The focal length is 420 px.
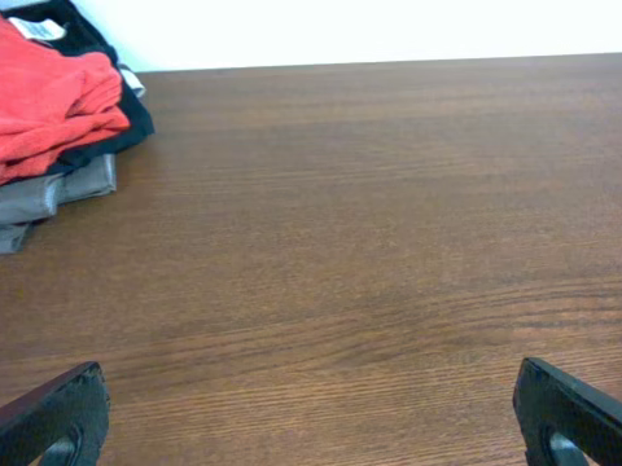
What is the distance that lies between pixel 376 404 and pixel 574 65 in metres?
0.56

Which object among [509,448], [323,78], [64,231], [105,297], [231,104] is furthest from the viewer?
[323,78]

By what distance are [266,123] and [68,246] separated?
22.3cm

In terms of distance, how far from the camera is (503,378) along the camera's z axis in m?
0.25

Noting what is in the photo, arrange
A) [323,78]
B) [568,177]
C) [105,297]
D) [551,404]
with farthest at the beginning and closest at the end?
1. [323,78]
2. [568,177]
3. [105,297]
4. [551,404]

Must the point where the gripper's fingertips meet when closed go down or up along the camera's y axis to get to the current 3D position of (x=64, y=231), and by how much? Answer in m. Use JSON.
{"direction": "up", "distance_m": 0.035}

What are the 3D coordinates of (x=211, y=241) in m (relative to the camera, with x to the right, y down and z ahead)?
(-0.075, 0.006, 0.321)

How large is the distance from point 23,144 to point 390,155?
29.9 cm

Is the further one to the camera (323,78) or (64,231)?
(323,78)

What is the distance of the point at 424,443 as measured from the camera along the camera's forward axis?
22.1cm

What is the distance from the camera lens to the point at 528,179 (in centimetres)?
38.2

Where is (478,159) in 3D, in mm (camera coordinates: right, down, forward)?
(161, -70, 402)

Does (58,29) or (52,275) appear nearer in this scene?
(52,275)

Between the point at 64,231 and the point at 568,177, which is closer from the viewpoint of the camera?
the point at 64,231

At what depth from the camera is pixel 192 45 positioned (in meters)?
0.52

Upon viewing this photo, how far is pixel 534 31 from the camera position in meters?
0.56

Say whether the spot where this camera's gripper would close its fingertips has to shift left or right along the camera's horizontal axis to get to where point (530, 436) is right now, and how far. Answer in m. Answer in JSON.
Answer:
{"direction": "right", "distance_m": 0.047}

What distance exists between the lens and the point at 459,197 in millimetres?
362

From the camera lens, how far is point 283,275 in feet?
0.98

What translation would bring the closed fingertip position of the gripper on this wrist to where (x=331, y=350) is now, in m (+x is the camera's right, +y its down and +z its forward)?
(0.012, 0.038, 0.164)

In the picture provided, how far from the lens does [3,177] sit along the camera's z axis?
11.68 inches

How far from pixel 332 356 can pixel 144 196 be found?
213 mm

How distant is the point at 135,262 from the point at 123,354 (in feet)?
0.24

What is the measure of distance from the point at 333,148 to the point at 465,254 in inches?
6.54

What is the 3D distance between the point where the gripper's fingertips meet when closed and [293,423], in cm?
15.0

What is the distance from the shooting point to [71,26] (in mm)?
435

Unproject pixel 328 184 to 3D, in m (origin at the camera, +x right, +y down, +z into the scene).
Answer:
(0.015, -0.043, 0.371)
